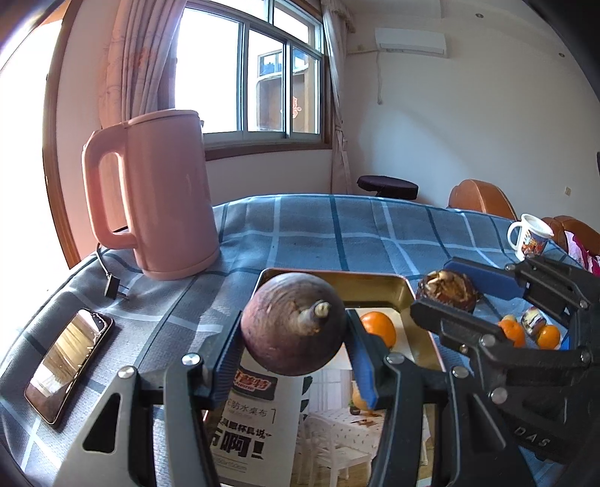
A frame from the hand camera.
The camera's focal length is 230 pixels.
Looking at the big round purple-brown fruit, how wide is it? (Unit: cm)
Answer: 4.7 centimeters
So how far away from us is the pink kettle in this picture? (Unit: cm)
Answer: 24.7 centimeters
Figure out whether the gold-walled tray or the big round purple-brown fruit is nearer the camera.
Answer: the big round purple-brown fruit
